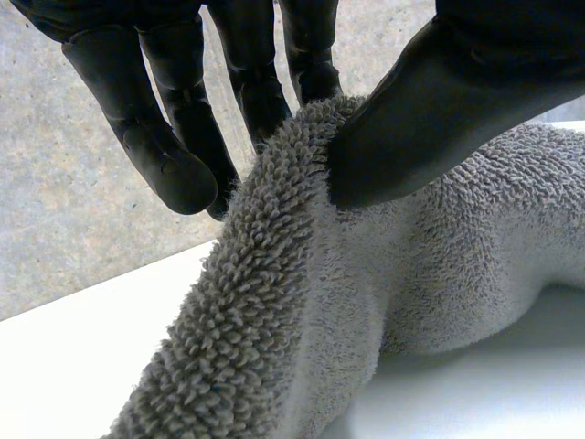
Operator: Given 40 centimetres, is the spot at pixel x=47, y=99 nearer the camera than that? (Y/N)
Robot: N
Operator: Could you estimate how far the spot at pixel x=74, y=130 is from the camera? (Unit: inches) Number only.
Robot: 20.3
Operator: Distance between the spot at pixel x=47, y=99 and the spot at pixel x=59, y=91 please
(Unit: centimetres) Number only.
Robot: 2.0
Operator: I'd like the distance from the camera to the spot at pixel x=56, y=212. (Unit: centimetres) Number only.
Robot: 52.7
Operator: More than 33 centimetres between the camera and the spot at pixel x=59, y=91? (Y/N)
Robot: Y
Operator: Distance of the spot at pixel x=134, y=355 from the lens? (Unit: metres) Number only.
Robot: 0.344
